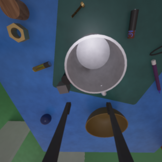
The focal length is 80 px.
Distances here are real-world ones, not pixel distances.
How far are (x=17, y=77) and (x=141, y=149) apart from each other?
2.489ft

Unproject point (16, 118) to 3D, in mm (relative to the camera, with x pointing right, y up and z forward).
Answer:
(-1399, -847, 2029)

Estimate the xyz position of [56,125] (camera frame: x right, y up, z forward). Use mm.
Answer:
(-109, -208, 401)

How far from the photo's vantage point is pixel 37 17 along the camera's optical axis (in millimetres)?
189

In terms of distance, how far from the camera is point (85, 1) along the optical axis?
16.1cm

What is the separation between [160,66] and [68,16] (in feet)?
0.879

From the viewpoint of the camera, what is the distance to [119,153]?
7.4 cm

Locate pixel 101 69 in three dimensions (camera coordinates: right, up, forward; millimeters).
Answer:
(55, 29, 207)

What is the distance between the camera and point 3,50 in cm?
23.6

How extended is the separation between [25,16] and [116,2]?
0.184 metres

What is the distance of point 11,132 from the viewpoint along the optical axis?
184.9 cm

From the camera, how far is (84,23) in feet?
0.589

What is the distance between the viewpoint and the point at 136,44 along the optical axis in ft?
0.611

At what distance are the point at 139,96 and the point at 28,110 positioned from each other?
42.6 centimetres

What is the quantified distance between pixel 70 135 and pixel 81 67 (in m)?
0.397

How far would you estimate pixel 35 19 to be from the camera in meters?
0.191

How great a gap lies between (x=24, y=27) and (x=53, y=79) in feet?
0.450

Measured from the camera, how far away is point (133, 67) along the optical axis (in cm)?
21.7
